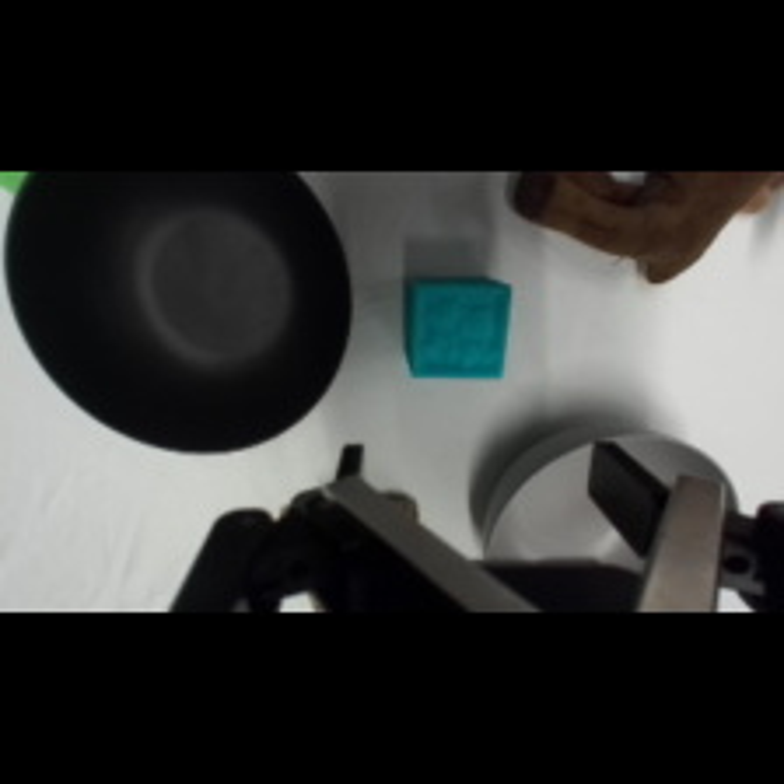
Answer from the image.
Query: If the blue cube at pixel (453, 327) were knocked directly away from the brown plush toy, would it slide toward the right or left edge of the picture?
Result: Left.
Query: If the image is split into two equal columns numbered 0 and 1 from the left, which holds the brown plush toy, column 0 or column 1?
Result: Column 1.
